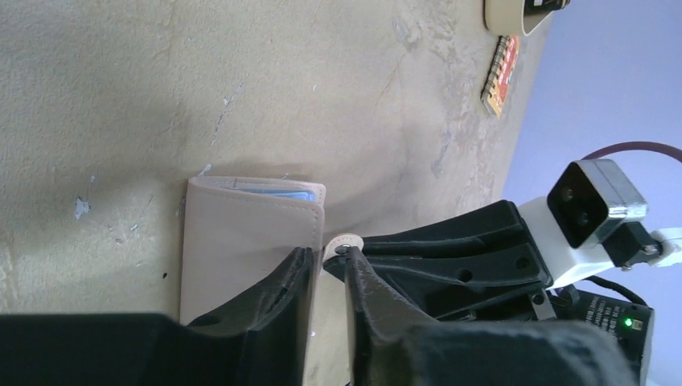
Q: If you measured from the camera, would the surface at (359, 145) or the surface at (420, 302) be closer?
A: surface at (420, 302)
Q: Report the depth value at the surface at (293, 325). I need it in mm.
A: 90
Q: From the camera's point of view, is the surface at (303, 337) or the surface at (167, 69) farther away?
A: surface at (167, 69)
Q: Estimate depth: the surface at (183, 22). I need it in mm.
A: 147
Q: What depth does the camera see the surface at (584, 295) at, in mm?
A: 245
